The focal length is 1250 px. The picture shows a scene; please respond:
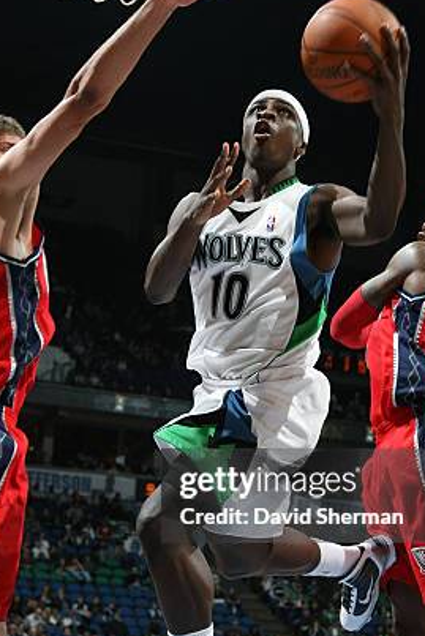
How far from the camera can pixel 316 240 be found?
4.57 metres

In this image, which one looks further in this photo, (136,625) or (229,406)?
(136,625)

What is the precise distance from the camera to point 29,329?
3.84 m

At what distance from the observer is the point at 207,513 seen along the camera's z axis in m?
4.29

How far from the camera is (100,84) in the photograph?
3.72 metres

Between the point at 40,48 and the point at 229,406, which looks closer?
the point at 229,406

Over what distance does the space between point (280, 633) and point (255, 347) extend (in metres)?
18.1

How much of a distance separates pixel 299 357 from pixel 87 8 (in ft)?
52.6

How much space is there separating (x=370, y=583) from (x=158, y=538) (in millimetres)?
1035

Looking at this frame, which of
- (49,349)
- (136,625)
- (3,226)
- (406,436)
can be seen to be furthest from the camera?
(49,349)

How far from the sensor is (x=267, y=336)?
14.8 feet

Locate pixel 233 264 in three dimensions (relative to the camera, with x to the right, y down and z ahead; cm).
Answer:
(8, -20, 458)

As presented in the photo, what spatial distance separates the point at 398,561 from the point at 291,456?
0.66 m

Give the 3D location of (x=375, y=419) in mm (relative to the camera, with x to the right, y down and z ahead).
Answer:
(649, 403, 4976)

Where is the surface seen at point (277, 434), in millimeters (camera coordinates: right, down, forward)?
(231, 417, 4460)

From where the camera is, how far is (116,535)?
2277 centimetres

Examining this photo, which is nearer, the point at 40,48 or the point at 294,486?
the point at 294,486

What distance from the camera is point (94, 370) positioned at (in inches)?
986

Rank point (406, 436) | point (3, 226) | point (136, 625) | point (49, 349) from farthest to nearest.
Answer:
point (49, 349), point (136, 625), point (406, 436), point (3, 226)

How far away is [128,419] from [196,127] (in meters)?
5.98

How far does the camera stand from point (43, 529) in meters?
22.0

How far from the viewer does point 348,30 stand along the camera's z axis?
169 inches

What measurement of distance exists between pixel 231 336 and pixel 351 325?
3.15ft
